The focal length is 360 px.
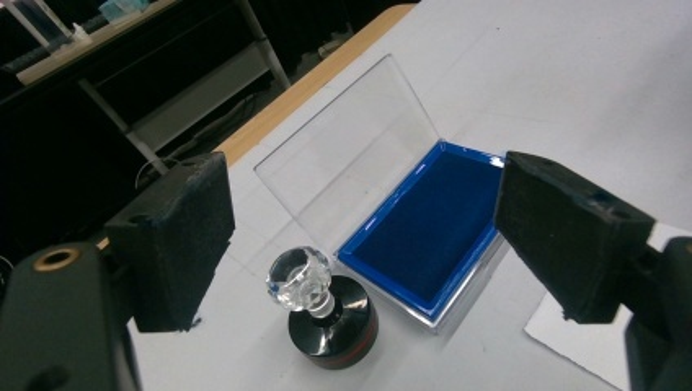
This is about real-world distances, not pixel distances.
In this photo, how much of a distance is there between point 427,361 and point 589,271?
0.486 feet

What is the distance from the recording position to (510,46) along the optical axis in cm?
39.0

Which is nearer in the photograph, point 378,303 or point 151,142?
point 378,303

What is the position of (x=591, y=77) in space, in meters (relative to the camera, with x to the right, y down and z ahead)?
(0.217, -0.106, 0.312)

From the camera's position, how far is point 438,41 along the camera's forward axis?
1.484ft

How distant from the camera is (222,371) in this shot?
234mm

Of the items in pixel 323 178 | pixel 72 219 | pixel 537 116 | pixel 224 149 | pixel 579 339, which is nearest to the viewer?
pixel 579 339

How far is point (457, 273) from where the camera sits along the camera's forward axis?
212mm

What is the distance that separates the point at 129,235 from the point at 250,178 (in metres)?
0.322

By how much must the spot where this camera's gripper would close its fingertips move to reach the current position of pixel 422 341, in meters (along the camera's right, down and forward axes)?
(0.039, 0.090, 0.099)

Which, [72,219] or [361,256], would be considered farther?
[72,219]

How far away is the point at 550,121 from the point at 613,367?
19.5 centimetres

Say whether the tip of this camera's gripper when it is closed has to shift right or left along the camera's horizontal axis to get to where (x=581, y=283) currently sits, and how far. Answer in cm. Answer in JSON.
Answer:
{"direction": "right", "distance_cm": 4.5}

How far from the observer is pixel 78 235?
4.915ft

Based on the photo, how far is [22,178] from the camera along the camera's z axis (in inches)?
51.17

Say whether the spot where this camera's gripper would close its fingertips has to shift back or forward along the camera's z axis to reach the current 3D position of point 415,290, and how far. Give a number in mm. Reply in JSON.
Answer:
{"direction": "forward", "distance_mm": 106}

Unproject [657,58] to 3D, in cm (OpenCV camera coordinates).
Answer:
(26.6, -11.9, 30.2)

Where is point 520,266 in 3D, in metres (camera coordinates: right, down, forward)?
(0.107, 0.043, 0.218)

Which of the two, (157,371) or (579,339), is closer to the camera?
(579,339)

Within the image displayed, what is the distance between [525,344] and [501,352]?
0.013 m

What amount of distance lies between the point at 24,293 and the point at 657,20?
0.481m

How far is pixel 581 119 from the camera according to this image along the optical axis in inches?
11.13

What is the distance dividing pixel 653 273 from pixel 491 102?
301mm

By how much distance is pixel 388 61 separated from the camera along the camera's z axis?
0.876 ft

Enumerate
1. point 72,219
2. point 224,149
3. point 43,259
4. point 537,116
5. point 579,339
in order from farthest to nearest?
point 72,219, point 224,149, point 537,116, point 579,339, point 43,259

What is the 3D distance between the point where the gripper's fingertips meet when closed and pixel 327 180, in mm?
151

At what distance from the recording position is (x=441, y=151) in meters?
0.289
